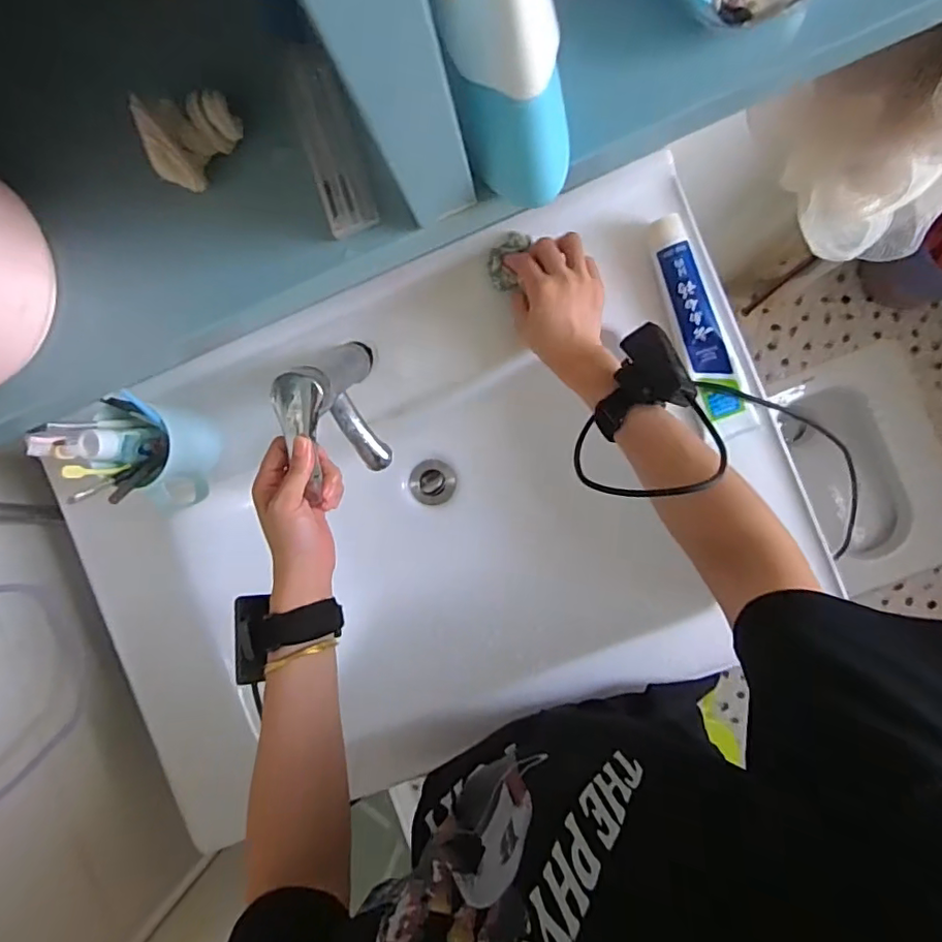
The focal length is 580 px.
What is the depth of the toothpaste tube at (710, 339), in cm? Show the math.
Opposite edges: (657, 220), (738, 435)
Physical size ≈ 21.6 cm
Apparent size = √((738 - 657)² + (435 - 220)²) = 230 px
Depth = focal length · physical size / apparent size = 580 · 21.6 / 230 = 54.5 cm
